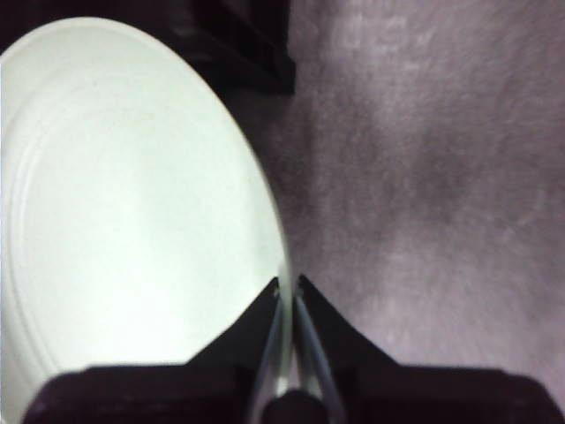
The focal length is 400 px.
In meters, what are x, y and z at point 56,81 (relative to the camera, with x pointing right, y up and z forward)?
(-0.097, 0.054, 0.167)

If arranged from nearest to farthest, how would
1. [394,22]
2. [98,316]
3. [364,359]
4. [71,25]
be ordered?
[364,359], [71,25], [394,22], [98,316]

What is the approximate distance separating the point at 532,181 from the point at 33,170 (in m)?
0.22

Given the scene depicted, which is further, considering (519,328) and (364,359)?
(519,328)

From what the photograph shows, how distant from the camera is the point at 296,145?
0.18 m

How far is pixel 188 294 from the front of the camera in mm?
166

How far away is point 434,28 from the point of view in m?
0.16

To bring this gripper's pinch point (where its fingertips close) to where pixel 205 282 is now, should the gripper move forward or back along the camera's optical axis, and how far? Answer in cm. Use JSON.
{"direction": "forward", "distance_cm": 2.7}

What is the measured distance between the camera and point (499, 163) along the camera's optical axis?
0.15 metres

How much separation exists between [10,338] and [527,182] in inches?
9.82

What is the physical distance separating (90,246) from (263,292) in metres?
0.11

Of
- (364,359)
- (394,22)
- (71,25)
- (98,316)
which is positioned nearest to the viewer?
(364,359)

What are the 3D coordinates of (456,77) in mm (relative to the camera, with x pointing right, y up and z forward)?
(66, 53, 158)

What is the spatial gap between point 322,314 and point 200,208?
0.07 metres

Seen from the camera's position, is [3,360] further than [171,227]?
Yes

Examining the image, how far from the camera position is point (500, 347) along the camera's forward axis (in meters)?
0.16

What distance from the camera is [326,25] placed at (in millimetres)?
174

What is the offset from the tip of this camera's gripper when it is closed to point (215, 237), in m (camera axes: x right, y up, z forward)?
(-0.028, 0.016, 0.021)

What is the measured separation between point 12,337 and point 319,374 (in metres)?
0.19

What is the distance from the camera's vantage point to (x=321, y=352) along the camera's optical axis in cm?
8.4

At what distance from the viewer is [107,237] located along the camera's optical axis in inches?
7.20

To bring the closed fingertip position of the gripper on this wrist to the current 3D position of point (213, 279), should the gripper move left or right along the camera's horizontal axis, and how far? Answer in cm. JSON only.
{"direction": "left", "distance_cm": 3.0}

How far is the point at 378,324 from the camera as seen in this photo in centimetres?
17.4

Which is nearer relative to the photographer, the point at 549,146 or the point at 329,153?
the point at 549,146

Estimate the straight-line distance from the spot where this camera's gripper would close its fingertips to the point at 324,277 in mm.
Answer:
50

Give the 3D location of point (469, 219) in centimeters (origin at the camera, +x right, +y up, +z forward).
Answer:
(7.2, -0.3, 15.9)

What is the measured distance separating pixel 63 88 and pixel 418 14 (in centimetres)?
15.0
